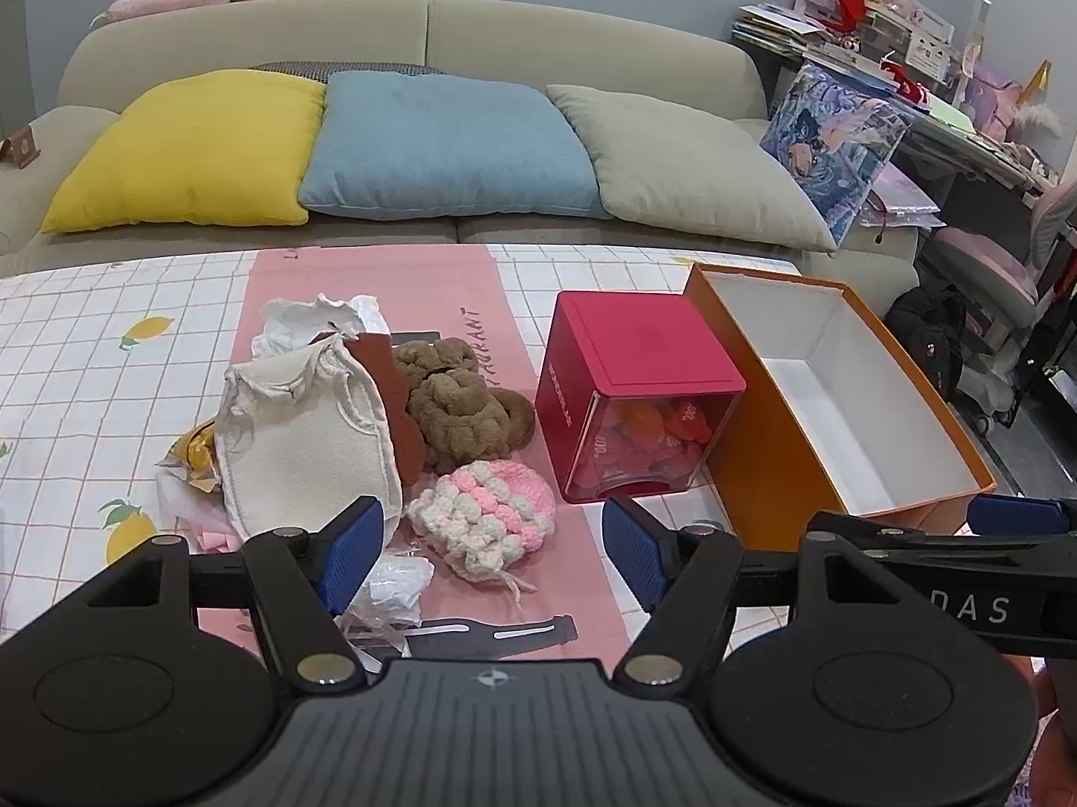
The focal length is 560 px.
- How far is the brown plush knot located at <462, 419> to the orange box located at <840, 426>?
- 414 millimeters
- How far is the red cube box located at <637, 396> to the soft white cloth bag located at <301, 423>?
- 223 millimeters
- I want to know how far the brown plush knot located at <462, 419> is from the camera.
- 409 millimeters
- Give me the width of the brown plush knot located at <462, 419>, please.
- 64 millimeters
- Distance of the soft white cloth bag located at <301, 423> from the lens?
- 361 millimeters
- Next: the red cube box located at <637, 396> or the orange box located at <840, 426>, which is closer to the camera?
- The red cube box
